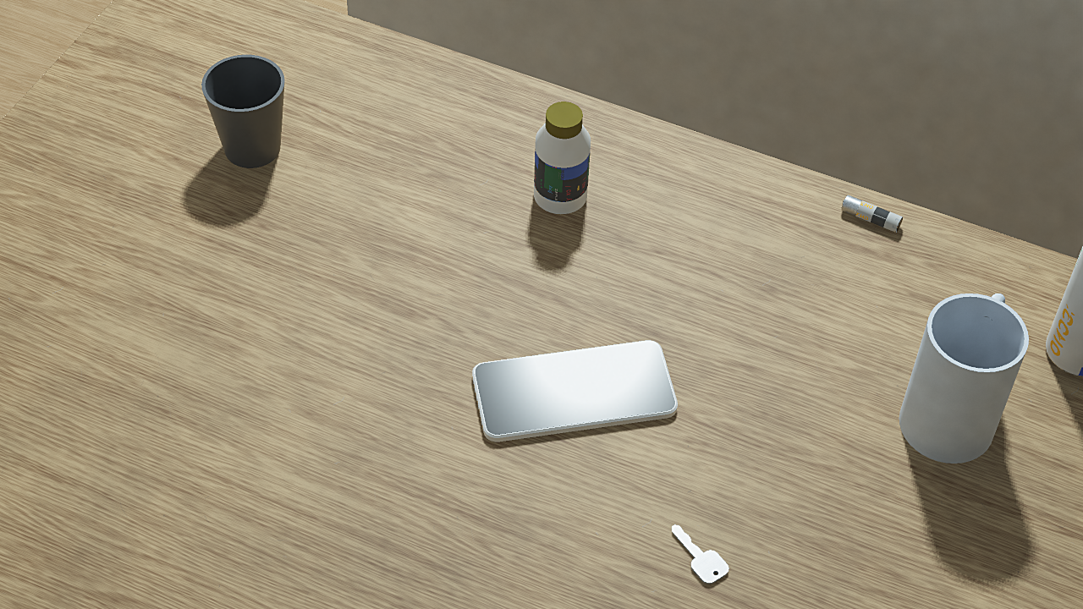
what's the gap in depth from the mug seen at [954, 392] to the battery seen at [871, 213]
My estimate is 0.21 m.
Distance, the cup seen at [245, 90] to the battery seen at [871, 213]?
About 0.54 m apart.
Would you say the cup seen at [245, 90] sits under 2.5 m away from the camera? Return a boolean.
true
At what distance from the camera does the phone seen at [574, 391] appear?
Depth: 1.37 m.
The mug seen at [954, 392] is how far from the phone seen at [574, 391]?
0.29 m
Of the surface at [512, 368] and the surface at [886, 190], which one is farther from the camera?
Farther: the surface at [886, 190]
